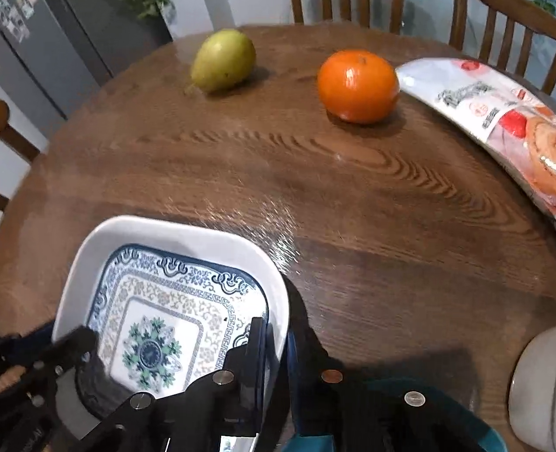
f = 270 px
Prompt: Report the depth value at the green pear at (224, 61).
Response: Depth: 21.2 cm.

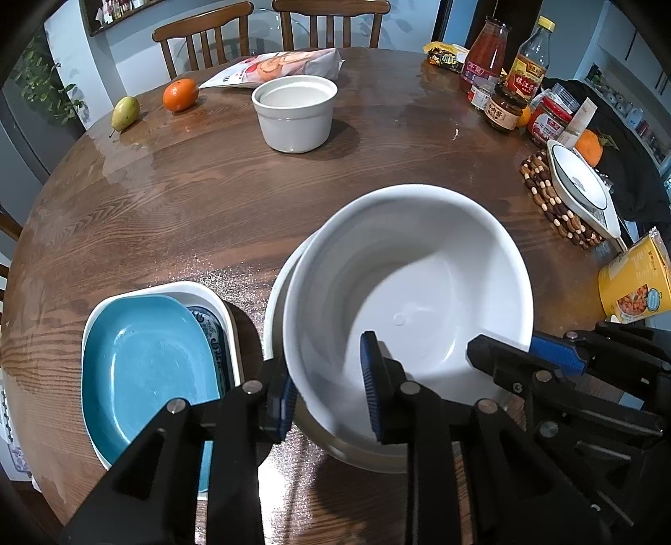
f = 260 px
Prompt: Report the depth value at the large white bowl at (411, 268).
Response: Depth: 13.8 cm.

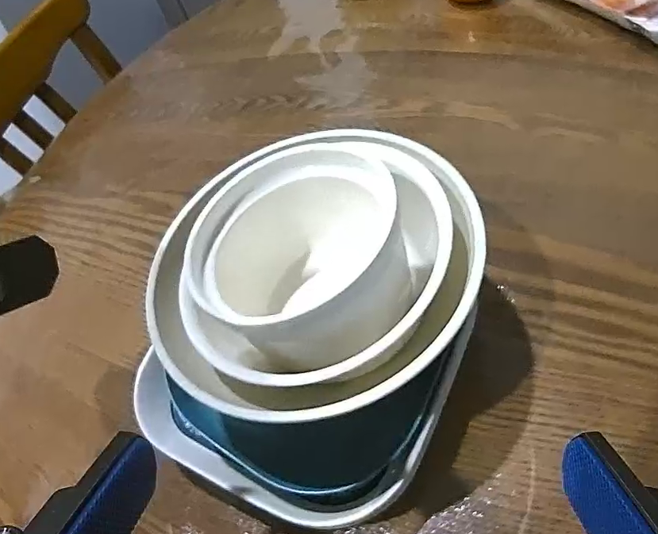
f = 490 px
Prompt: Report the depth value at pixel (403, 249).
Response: Depth: 17.4 cm.

